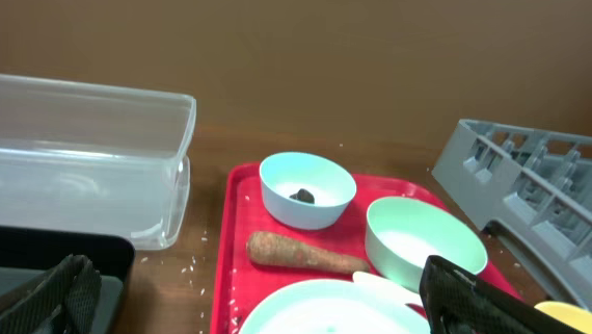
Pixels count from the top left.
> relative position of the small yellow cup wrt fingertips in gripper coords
Should be 8.5in right, 5.2in down and 3.6in forward.
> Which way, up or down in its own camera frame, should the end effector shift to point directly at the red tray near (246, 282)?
Down, in the image.
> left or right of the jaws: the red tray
Left, that's it.
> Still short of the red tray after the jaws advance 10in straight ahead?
No.
